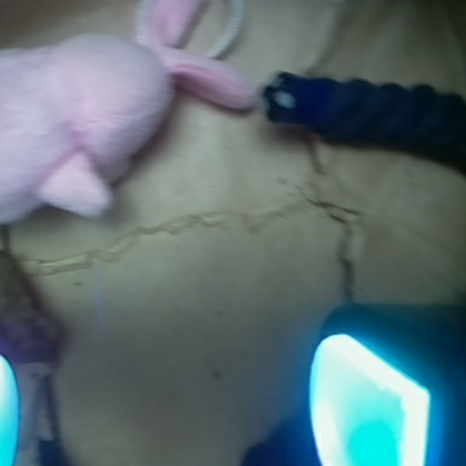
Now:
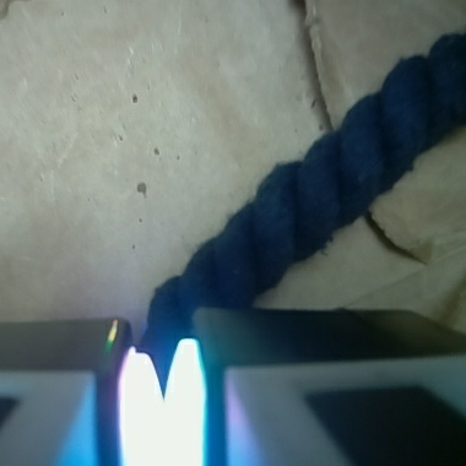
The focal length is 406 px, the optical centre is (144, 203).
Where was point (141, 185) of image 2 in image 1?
[219, 375]
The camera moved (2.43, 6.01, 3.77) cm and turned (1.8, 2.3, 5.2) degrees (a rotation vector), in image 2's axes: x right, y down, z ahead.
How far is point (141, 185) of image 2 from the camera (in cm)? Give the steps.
In image 1: (219, 375)
Lens distortion: small
With the camera's turn undone = (219, 375) rotated by (-1.8, -2.3, -5.2) degrees = (219, 382)
Parallax in y = 382 - 185 = 197 px
Pixels from centre = 382 - 203 = 179 px
Depth = (focal length * move down - pixels from centre * move ahead) / parallax = (406 * 6.01 - 179 * 3.77) / 197 = (2440.06 - 674.83) / 197 = 1765.23 / 197 = 9.0 cm
